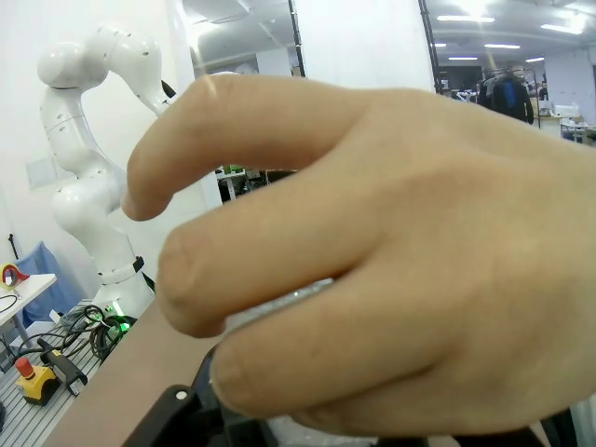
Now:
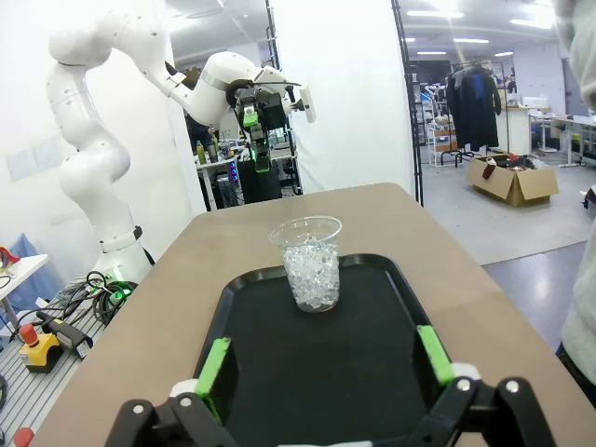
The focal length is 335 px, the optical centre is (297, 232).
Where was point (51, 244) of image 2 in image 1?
[70, 253]
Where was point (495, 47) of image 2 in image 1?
[527, 53]
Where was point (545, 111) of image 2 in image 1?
[577, 120]
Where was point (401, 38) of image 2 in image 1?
[430, 43]
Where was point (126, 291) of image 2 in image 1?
[124, 326]
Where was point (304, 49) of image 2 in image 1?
[330, 57]
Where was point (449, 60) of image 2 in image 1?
[480, 65]
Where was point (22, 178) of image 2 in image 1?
[41, 186]
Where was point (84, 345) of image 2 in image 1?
[78, 382]
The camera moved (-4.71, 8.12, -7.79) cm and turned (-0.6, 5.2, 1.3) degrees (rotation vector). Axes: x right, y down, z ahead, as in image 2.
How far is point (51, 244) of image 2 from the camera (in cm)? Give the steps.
Same point in image 1: (70, 253)
Lens distortion: too large to triangulate
Depth by eye ≈ 202.4 cm
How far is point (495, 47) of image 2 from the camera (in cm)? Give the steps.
Same point in image 1: (527, 53)
Lens distortion: too large to triangulate
Depth by eye ≈ 513.9 cm
